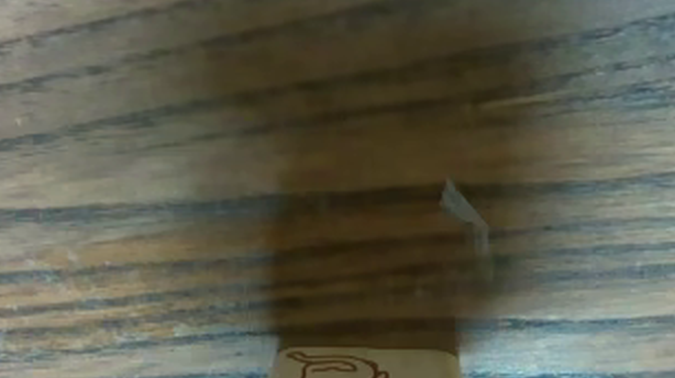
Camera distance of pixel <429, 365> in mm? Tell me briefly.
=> Pixel <429, 365> lies at roughly 107 mm from the camera.
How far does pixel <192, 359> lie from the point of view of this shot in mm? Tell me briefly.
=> The distance from the camera to pixel <192, 359> is 119 mm.
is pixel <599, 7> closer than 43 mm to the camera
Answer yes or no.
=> No.
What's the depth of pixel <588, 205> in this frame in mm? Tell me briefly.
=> From the viewpoint of this photo, pixel <588, 205> is 104 mm away.
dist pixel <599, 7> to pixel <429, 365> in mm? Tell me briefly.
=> Going straight from pixel <599, 7> to pixel <429, 365> covers 57 mm.
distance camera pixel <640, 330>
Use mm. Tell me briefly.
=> Pixel <640, 330> is at a depth of 108 mm.
